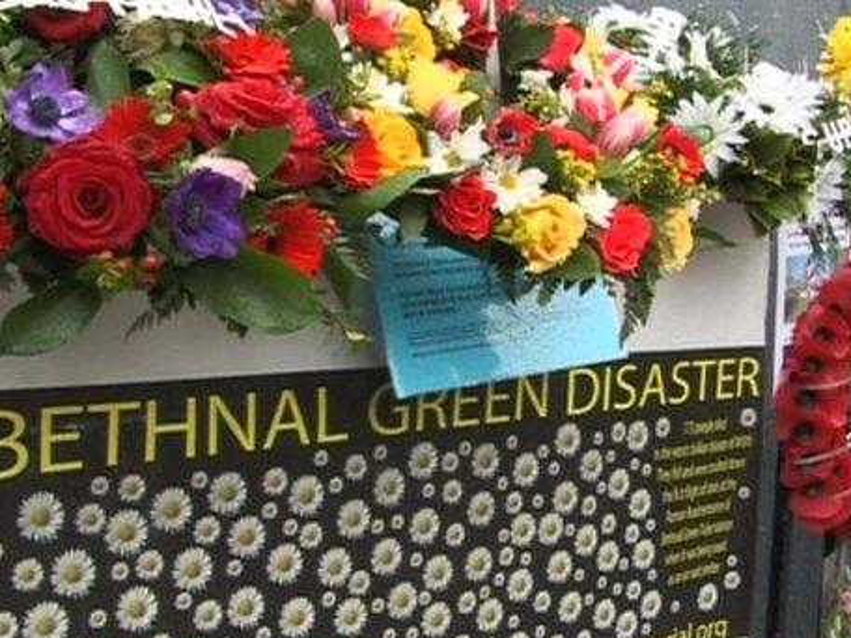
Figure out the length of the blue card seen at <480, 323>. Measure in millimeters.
Around 221 mm, longest side.

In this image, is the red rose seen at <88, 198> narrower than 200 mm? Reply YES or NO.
YES

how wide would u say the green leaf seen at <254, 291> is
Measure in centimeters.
About 5.7 cm.

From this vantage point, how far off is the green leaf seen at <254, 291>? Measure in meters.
Roughly 1.657 m.

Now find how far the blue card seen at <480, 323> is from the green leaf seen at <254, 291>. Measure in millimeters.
Just about 351 mm.

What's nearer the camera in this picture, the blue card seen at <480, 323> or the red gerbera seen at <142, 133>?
The red gerbera is closer.

